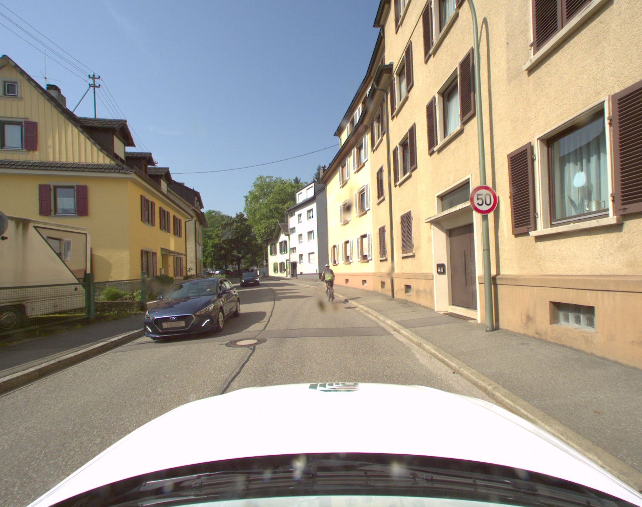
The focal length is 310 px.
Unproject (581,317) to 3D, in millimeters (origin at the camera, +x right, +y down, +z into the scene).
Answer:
(3916, 948, 4432)

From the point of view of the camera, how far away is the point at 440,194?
886cm

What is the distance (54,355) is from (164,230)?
14.2m

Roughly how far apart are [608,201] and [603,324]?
161 cm

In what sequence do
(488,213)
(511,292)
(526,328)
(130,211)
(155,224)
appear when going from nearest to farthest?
(526,328) → (511,292) → (488,213) → (130,211) → (155,224)

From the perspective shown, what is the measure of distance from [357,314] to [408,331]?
3.50 m

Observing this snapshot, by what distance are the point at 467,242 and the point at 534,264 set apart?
2744 millimetres

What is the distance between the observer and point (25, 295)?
8810mm

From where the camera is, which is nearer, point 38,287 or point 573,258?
point 573,258

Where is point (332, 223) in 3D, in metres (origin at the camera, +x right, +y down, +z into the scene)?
(1.06, -2.49, 25.94)

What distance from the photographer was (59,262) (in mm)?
9915

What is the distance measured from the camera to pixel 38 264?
9227 mm

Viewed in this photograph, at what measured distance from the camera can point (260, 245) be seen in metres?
71.9

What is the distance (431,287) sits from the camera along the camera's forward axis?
30.4 feet

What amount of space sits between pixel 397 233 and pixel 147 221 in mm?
12961

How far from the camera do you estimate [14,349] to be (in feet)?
22.0

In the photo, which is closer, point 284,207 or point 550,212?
point 550,212

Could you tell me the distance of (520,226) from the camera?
215 inches

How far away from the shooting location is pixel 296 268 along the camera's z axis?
44.3 metres

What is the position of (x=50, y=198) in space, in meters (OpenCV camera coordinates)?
(-11.43, -2.30, 13.41)

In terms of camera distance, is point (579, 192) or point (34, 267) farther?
point (34, 267)

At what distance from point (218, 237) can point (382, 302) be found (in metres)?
59.9

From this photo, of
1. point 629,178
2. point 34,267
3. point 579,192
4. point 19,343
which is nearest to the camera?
point 629,178
